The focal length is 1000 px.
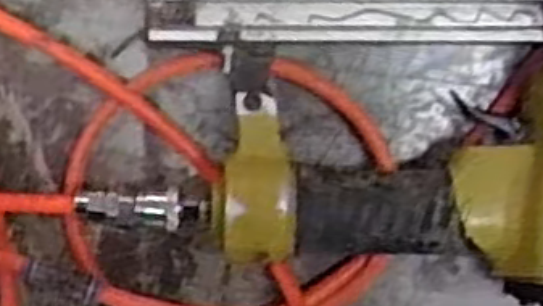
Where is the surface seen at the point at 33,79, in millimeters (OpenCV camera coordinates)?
(-119, -37, 501)

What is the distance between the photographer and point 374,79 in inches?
19.81

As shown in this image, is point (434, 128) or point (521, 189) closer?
point (521, 189)

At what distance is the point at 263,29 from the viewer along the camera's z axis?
0.472 metres

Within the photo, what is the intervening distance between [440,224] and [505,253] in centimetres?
3.4

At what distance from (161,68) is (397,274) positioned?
0.522 ft

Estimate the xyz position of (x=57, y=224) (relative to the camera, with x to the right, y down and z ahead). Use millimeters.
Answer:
(-110, 37, 508)

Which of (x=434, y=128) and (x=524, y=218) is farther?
(x=434, y=128)

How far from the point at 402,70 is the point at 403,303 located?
0.391 ft

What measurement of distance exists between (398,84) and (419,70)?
13 mm

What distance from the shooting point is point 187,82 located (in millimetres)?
507

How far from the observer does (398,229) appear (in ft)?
1.506

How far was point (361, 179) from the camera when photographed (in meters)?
0.465

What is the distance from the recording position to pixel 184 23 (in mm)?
468

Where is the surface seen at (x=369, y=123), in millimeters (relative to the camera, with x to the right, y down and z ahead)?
(49, -15, 500)

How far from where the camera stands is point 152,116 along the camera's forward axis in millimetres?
496

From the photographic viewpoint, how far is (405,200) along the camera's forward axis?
0.456m

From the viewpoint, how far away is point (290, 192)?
45.2 cm

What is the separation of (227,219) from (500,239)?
4.96 inches

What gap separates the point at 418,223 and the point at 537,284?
0.203 ft
